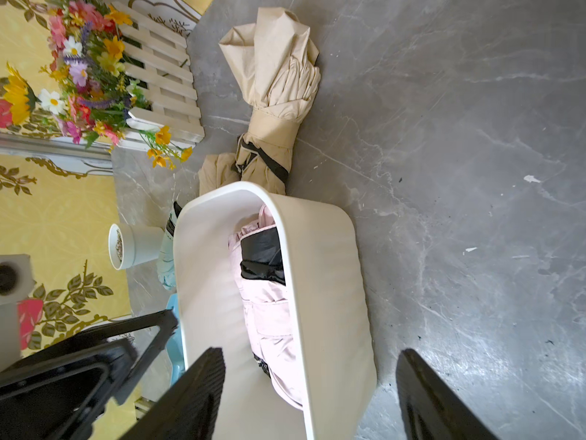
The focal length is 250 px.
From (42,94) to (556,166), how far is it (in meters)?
0.600

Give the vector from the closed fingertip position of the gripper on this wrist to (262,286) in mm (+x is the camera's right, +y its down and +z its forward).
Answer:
(-31, 2, 119)

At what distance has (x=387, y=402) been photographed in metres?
0.267

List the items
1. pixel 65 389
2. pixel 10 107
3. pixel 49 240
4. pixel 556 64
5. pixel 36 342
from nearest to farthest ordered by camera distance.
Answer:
pixel 65 389
pixel 556 64
pixel 10 107
pixel 36 342
pixel 49 240

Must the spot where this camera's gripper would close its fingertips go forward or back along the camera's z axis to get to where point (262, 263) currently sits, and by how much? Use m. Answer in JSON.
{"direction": "forward", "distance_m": 0.124}

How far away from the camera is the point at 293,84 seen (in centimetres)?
27.7

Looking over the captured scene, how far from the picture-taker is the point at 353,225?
0.286 meters

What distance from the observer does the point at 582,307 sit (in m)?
0.170

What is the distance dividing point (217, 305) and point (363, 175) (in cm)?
21.9

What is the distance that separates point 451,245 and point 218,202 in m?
0.221

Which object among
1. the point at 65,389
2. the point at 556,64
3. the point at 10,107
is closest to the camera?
the point at 65,389

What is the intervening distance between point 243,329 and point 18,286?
201 millimetres

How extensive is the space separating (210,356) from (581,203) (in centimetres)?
25.8

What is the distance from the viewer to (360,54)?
0.907 feet

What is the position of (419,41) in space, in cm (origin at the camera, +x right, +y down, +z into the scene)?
(12.4, -16.2, 23.6)

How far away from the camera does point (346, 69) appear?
11.33 inches

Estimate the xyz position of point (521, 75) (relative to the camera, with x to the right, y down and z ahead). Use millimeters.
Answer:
(182, -107, 188)

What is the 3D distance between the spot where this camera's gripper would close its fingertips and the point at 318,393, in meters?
0.099

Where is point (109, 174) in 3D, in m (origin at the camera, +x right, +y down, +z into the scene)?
(-0.616, -0.143, 0.865)

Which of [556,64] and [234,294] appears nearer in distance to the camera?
[556,64]

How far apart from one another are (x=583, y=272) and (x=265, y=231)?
0.788ft

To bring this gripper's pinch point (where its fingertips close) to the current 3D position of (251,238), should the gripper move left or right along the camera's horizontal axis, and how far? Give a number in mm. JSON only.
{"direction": "left", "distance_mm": 42}

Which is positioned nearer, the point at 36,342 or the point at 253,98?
the point at 253,98

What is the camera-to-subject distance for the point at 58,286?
70.4 cm

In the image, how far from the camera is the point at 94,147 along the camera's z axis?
32.06 inches

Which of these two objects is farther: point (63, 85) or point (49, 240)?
point (49, 240)

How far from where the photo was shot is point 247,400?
287 millimetres
